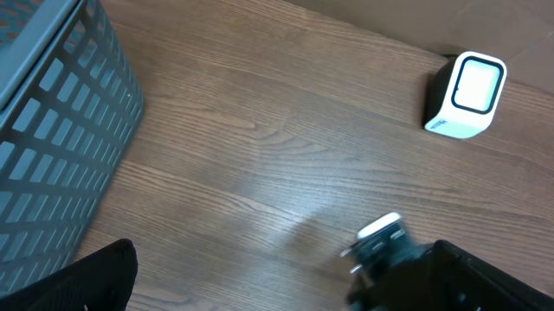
**Question:** Along the approach direction, how far must the gripper still advance to reach the grey slatted plastic basket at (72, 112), in mm? A rough figure will do. Answer in JSON.
**Answer:** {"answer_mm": 179}

**Question:** How far do I shift left or right to line up with the grey slatted plastic basket, in mm? A rough figure will do. Answer in JSON. Use signs: + is right.
**Answer:** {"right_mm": -191}

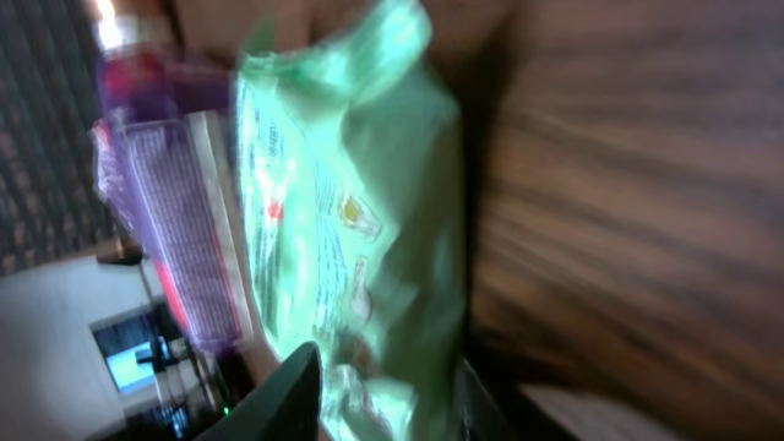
**Question:** How far do I shift left or right to line up with the green packet, in mm? A rough figure will do. Answer in JSON. Use signs: + is right.
**Answer:** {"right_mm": -7}

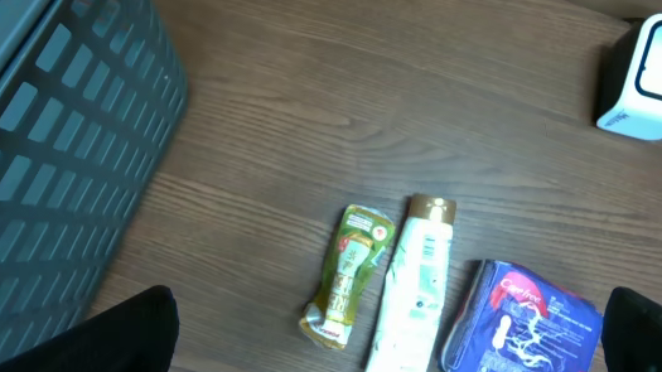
**Question:** How far do I shift left or right to line up with the grey basket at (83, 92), in mm? A rough figure will do. Answer in JSON. Positive means right.
**Answer:** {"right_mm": -191}

